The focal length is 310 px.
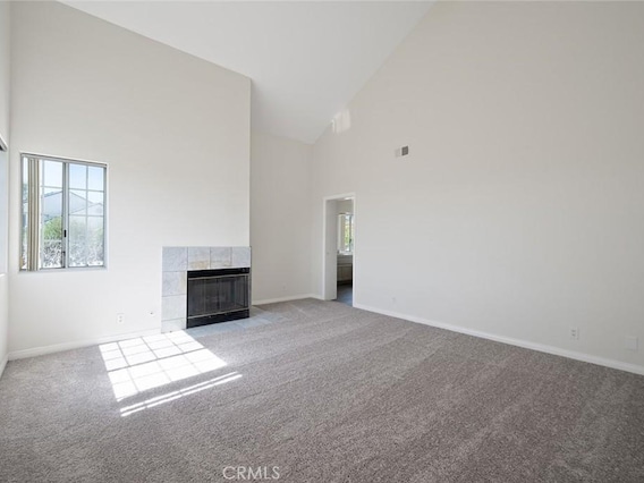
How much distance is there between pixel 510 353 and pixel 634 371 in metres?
1.04

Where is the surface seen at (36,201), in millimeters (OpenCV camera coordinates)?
(-3149, -443, 3367)

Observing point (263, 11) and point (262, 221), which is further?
point (262, 221)

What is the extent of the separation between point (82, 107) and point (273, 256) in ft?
12.4

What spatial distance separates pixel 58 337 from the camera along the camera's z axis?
134 inches

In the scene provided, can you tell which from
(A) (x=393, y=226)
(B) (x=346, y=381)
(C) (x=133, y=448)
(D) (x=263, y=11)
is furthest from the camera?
(A) (x=393, y=226)

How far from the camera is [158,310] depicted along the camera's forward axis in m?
4.13

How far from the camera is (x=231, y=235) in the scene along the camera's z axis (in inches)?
192

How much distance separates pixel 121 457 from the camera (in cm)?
178

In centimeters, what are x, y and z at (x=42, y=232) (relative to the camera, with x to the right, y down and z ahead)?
(-313, -9, 342)

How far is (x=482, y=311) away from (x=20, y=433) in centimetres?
469

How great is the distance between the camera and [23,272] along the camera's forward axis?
321cm

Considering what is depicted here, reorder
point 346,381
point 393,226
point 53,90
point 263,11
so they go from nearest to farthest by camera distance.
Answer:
point 346,381 < point 53,90 < point 263,11 < point 393,226

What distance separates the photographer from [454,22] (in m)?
4.45

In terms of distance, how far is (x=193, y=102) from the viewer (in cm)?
441

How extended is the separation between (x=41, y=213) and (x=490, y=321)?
556cm

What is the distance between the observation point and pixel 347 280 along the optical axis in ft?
29.9

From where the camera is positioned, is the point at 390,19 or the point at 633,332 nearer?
the point at 633,332

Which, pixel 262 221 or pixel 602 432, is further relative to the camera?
pixel 262 221

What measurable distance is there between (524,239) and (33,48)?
233 inches

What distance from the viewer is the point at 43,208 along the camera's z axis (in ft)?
11.2

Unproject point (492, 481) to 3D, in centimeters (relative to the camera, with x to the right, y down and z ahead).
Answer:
(90, 127, 168)

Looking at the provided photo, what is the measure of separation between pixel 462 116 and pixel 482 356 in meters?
3.16
